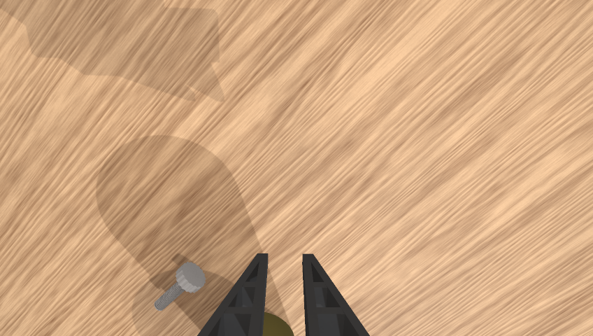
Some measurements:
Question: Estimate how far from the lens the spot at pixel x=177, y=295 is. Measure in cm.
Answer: It's 24.8 cm away.

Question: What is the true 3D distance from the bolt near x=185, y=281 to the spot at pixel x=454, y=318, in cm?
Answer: 19.2 cm

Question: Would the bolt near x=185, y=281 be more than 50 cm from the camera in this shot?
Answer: No

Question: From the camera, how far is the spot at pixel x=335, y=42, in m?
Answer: Approximately 0.201 m.

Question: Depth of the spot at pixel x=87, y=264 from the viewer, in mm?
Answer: Maybe 253 mm.

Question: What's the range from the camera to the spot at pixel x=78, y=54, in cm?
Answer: Around 20.3 cm.

